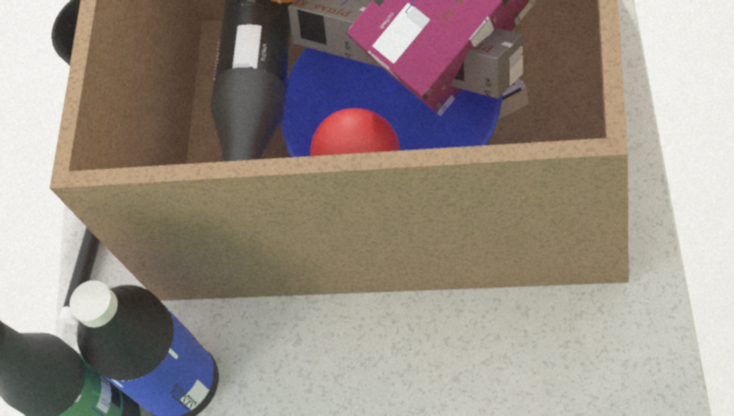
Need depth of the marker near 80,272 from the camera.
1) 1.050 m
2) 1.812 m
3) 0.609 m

1

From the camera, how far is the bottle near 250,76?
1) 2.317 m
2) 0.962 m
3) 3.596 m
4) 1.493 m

2

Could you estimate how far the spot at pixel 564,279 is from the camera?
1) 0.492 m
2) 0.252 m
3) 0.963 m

3

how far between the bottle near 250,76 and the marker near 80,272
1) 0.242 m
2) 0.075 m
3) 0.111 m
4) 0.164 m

1

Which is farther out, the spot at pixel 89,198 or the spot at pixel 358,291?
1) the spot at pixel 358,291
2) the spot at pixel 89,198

1

